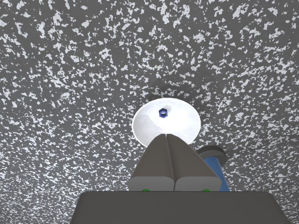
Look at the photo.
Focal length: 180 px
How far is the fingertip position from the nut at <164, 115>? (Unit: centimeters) roughly 25.6 cm
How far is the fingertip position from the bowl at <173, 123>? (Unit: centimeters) roughly 27.9 cm
